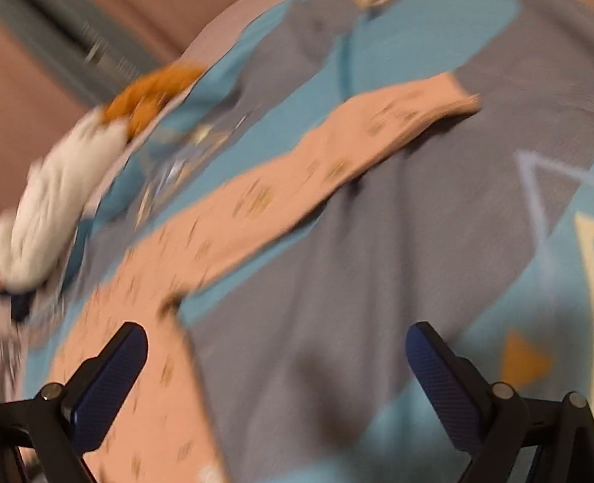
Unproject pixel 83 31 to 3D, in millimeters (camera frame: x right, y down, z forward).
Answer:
(-982, -987, 943)

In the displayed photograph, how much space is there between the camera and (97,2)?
2.801 ft

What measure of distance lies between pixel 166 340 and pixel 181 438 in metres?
0.107

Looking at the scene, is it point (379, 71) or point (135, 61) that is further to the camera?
point (135, 61)

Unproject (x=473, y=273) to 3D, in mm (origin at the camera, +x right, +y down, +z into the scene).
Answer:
(109, 20, 170)

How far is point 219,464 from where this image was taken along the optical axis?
7.34 inches

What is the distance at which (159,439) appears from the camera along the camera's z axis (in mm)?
227

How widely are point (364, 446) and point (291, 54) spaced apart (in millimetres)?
546

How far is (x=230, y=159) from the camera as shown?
431mm

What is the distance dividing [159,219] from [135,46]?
1.200 meters

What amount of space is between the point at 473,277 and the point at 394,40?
36.3cm

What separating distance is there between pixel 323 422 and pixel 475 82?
0.313 meters

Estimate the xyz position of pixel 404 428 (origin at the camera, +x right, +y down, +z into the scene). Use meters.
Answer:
(0.062, 0.105, 0.146)

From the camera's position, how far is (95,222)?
24.42 inches

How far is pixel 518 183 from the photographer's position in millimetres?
173

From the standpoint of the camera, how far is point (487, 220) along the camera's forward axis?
178 millimetres

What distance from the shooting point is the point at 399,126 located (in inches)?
9.75

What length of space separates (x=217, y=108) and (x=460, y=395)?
597mm

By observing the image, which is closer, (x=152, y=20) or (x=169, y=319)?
(x=169, y=319)

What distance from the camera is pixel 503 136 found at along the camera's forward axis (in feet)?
0.636

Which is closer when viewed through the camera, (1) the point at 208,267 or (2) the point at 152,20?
(1) the point at 208,267

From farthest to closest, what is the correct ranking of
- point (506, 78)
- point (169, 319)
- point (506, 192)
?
1. point (169, 319)
2. point (506, 78)
3. point (506, 192)

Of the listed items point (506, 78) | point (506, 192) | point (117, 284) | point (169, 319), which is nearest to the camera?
point (506, 192)
